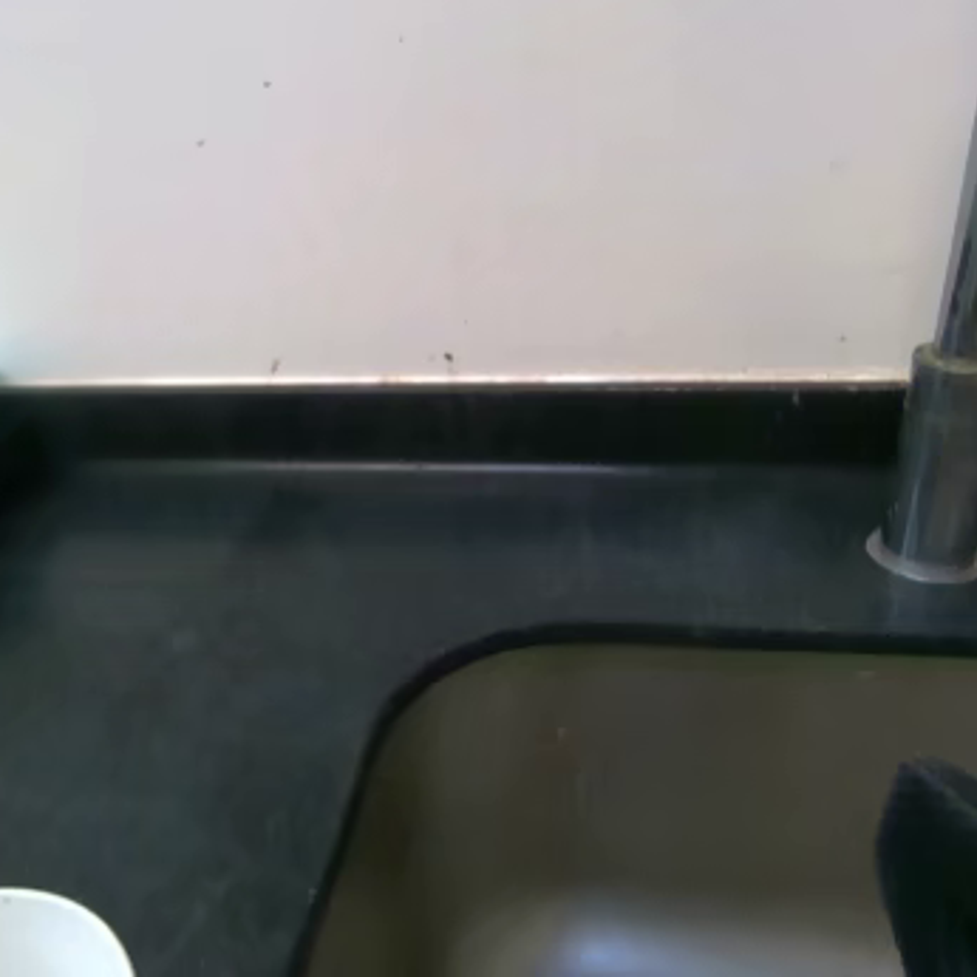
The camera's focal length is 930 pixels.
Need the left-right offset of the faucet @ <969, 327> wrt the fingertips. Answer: Right 194mm.
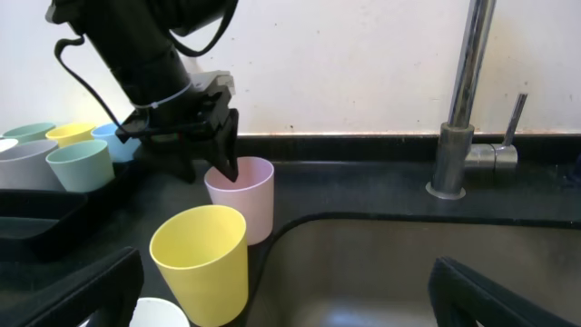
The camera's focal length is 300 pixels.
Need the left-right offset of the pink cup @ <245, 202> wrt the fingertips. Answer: Left 47mm.
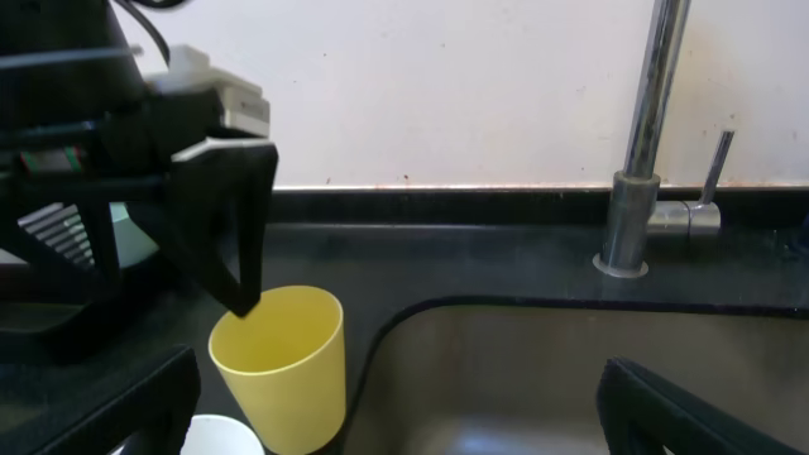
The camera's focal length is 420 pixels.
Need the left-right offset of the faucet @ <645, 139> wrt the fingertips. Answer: Right 193mm.
